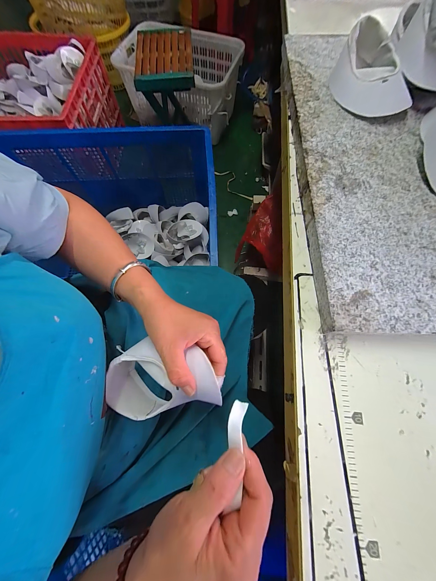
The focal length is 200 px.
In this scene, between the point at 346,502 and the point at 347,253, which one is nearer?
the point at 346,502

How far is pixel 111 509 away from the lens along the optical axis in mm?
288

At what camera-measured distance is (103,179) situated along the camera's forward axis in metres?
0.864

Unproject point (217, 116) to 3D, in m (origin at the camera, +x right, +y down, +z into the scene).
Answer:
(-0.004, -0.994, 1.167)

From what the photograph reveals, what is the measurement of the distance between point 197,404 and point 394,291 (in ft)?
1.097

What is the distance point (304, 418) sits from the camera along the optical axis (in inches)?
8.34

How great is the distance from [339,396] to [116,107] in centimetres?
172.5

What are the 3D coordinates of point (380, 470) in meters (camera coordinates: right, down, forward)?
(0.157, 0.174, 0.198)

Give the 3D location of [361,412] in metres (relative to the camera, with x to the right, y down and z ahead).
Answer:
(0.150, 0.128, 0.214)

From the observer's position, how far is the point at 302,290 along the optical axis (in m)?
0.259

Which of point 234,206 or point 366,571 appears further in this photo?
point 234,206

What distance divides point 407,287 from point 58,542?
409 millimetres

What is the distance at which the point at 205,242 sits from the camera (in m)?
0.981

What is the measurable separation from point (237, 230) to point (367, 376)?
1023 millimetres

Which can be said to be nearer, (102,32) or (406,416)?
(406,416)

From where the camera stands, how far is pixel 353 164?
0.294m

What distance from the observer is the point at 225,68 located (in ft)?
4.133

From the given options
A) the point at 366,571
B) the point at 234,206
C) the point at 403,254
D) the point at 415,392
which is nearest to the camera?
the point at 366,571

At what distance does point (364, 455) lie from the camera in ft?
0.663

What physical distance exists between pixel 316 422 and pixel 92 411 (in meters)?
0.225

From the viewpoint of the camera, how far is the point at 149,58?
0.890m

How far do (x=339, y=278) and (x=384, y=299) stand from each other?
0.170ft

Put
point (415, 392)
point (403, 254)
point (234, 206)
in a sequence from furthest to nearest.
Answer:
point (234, 206) > point (403, 254) > point (415, 392)
